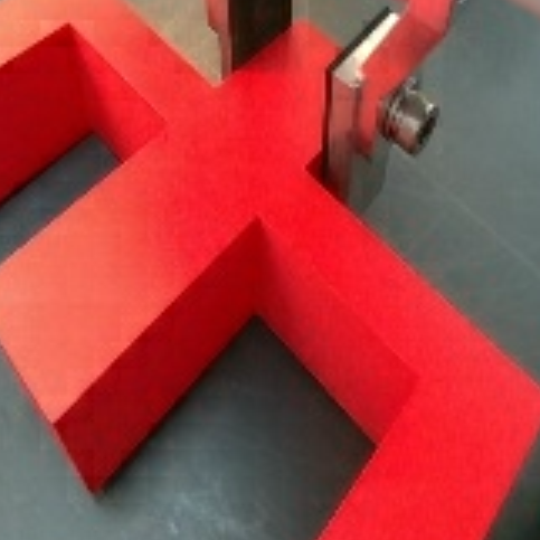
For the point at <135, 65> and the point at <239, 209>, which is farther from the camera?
Comparing the point at <239, 209> and the point at <135, 65>, the more distant object is the point at <135, 65>.
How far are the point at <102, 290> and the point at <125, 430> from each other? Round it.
From the point at <102, 290> to the point at <125, 430> it is 3 cm.
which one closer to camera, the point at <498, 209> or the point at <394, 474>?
In the comparison between the point at <498, 209> and the point at <394, 474>, the closer to the camera is the point at <394, 474>.
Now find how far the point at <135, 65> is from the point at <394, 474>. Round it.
The point at <394, 474> and the point at <135, 65> are 11 cm apart.
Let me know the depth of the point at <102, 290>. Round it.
From the lens, the point at <102, 290> is about 12 cm away.
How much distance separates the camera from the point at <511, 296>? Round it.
The depth of the point at <511, 296> is 15 cm.
